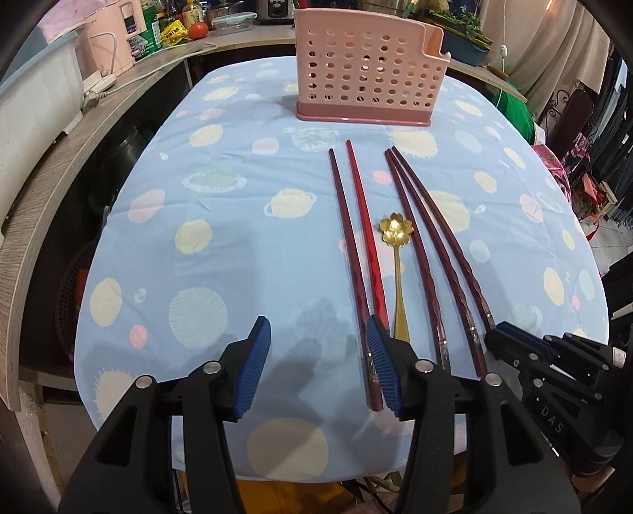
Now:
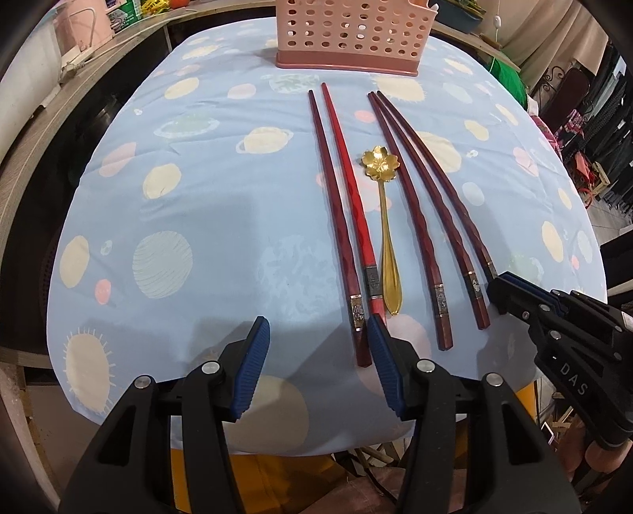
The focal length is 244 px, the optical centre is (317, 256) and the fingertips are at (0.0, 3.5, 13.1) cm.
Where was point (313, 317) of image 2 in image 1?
[334, 371]
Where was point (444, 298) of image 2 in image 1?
[446, 353]
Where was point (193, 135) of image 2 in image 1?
[221, 191]
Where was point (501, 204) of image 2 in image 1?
[506, 258]
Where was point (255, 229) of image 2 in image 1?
[285, 293]
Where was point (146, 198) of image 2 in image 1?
[180, 253]
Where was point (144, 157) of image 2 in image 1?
[173, 208]
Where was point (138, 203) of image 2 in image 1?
[171, 256]
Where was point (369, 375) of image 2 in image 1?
[381, 417]
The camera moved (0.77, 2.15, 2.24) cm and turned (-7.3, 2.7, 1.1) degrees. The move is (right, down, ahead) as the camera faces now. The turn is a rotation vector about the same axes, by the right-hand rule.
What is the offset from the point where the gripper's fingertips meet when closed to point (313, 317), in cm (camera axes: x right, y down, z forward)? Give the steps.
In image 1: (334, 371)
Lens distortion: too large to triangulate
Estimated depth ≈ 13.1 cm
Right of the camera = (x − centre x) × depth / focal length = (313 − 317) × 13.1 / 244 = -0.2 cm
Down from the camera = (y − centre y) × depth / focal length = (317 − 256) × 13.1 / 244 = 3.3 cm
From the fingertips = (right, down, depth) − fingertips = (-0.2, 3.3, 13.1) − (0.0, 3.5, 13.1) = (-0.2, -0.2, 0.0) cm
Between the fingers? yes
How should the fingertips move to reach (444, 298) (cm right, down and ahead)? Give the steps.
In image 1: (446, 353)
Lens distortion: too large to triangulate
Estimated depth ≈ 13.4 cm
Right of the camera ≈ 7.8 cm
Down from the camera ≈ 2.6 cm
From the fingertips = (right, down, depth) − fingertips = (7.8, 2.6, 13.4) − (0.0, 3.5, 13.1) = (7.8, -0.9, 0.3) cm
Between the fingers? no
